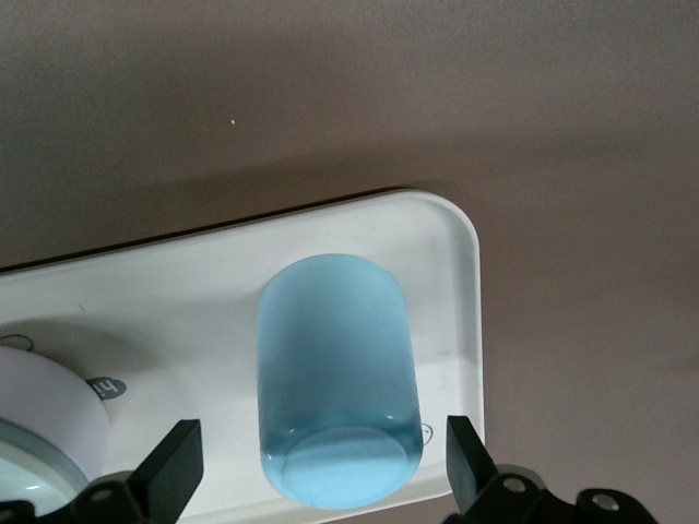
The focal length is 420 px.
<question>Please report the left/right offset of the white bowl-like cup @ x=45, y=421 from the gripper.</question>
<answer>Left by 11.9 cm.</answer>
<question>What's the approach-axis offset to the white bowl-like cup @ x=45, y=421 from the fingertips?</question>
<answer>1.1 cm.</answer>
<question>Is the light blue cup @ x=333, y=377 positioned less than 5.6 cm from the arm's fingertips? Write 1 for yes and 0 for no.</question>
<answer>1</answer>
